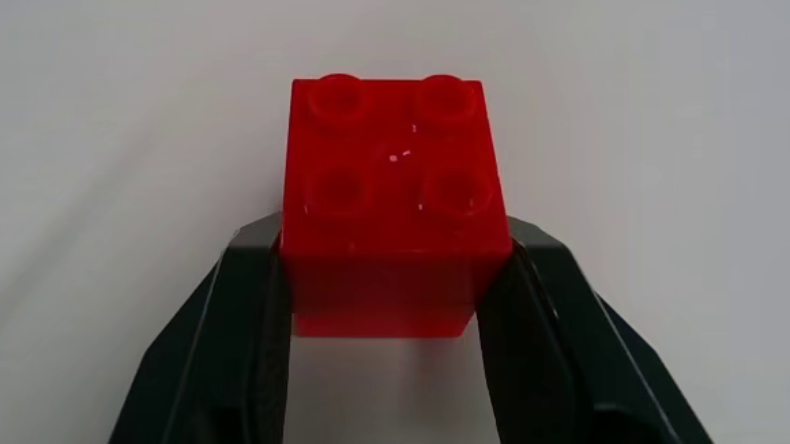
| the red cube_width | 1.2in |
